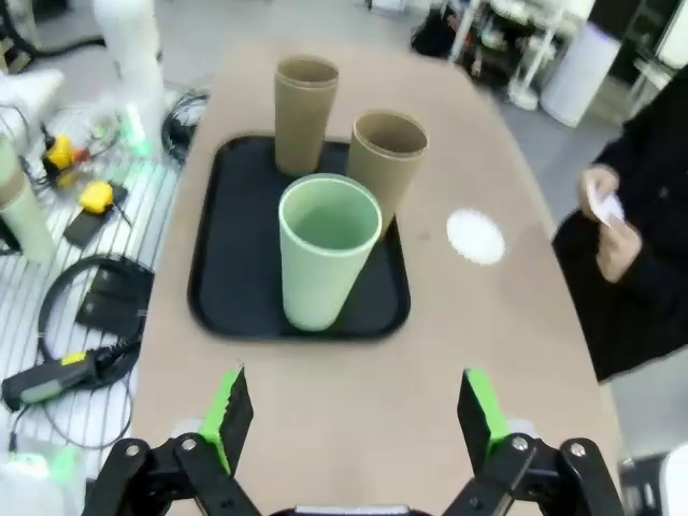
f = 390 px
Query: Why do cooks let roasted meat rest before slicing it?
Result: Resting helps the meat hold on to more of its juices when it is cut.
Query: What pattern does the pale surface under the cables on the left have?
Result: It has a striped look, with parallel lines running along it.
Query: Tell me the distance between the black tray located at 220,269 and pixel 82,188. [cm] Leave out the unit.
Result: 47.0
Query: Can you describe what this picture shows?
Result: A black gripper with green pads reaches over a tan table holding a dark tray with two brown cups and a pale green one, with cables on the left and a person in dark clothing on the right.
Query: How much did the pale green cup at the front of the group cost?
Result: I can't tell what the cup cost from the photo.
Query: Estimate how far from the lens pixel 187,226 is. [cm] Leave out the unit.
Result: 48.5
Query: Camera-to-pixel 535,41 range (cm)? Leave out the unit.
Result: 238.1
